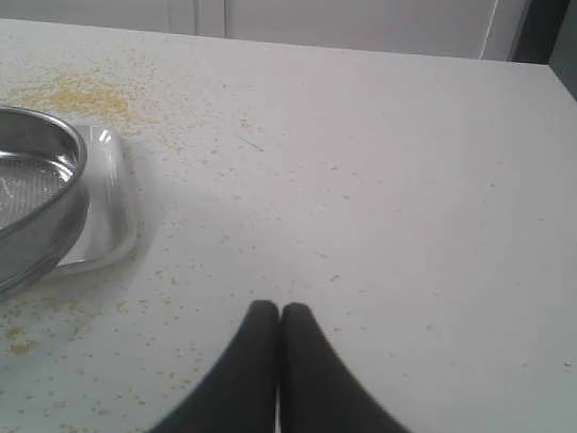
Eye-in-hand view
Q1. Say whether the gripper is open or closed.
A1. It looks closed.

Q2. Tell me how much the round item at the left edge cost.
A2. Can't tell from the photo.

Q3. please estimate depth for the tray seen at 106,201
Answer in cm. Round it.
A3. roughly 41 cm

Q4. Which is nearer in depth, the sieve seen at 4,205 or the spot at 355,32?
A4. the sieve seen at 4,205

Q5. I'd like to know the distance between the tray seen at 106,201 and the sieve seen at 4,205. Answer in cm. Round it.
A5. roughly 7 cm

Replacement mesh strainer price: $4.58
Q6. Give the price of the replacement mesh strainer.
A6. $4.58

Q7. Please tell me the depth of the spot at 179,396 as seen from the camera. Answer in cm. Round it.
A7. roughly 29 cm

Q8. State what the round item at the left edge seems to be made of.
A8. It seems to be made of shiny grey metal.

